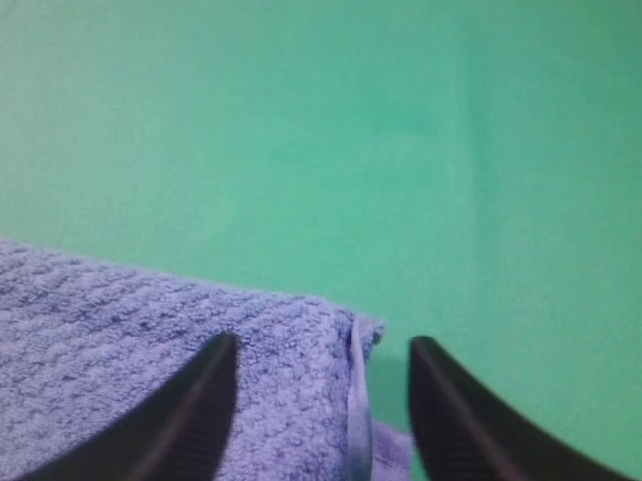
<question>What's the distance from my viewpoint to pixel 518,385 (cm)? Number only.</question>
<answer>26.1</answer>
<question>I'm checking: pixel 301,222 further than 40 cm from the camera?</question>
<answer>No</answer>
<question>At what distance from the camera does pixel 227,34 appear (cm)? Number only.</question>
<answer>34.6</answer>
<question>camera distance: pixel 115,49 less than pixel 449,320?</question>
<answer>No</answer>
